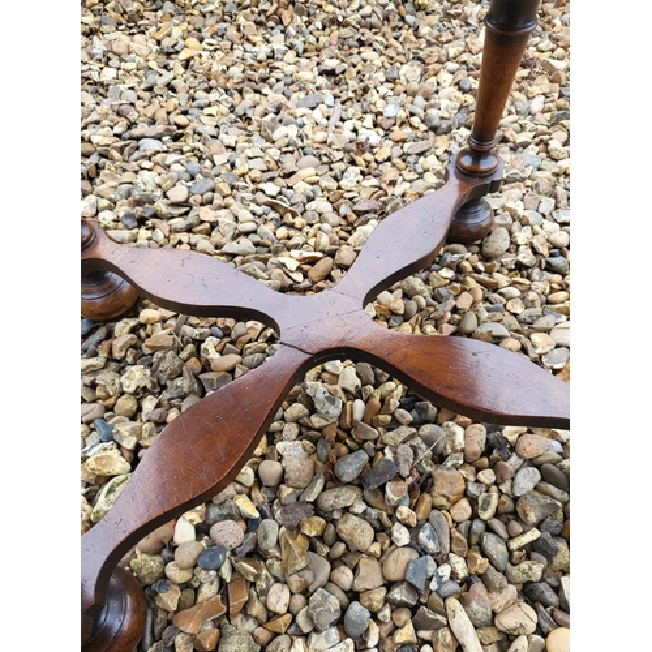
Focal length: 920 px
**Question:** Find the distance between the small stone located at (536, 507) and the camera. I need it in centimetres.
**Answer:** 78.8 centimetres.

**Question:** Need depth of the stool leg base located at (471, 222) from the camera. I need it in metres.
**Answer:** 0.984 metres.

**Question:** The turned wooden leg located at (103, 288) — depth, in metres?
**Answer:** 0.915 metres.

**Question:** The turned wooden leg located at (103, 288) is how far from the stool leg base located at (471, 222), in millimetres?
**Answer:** 391 millimetres.

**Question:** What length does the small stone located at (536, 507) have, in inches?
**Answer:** 1.5 inches.

